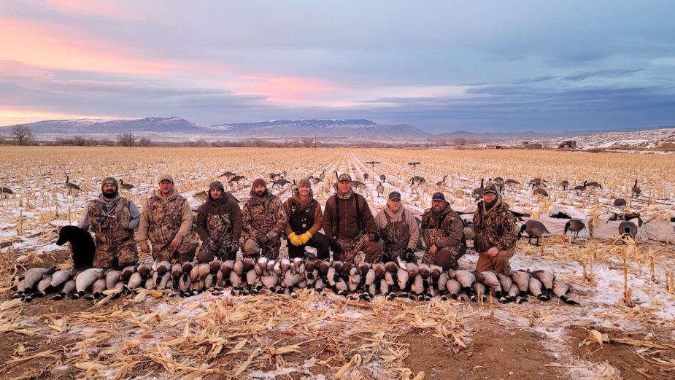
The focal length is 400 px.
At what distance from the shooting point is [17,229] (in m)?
9.10

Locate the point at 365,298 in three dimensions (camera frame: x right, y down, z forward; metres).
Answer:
(0.42, 1.60, 6.00)

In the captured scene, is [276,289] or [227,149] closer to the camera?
[276,289]

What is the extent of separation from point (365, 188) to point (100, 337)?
1241cm

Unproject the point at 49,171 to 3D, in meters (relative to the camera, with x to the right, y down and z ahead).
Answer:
(-17.24, -1.09, 24.09)

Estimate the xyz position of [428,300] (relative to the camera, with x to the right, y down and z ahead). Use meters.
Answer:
(1.34, 1.63, 5.98)

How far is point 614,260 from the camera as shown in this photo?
766 centimetres

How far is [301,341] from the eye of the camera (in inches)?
188

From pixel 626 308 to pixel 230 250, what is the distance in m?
6.25

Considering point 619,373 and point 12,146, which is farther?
point 12,146

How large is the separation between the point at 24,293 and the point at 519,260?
8382 mm

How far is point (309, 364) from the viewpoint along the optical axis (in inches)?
171

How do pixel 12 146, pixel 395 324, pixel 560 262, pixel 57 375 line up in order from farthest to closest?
pixel 12 146 → pixel 560 262 → pixel 395 324 → pixel 57 375

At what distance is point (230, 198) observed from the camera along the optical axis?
809 cm

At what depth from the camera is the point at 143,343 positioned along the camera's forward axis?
4635 mm

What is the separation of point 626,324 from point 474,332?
6.53 ft

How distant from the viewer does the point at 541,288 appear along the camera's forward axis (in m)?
6.12

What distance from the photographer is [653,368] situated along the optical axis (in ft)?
13.8

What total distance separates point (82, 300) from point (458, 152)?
59.7 metres

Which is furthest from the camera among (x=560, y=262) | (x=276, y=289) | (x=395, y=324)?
(x=560, y=262)

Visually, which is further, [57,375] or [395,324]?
[395,324]

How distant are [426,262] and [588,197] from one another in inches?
415

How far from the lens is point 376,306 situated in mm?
5731
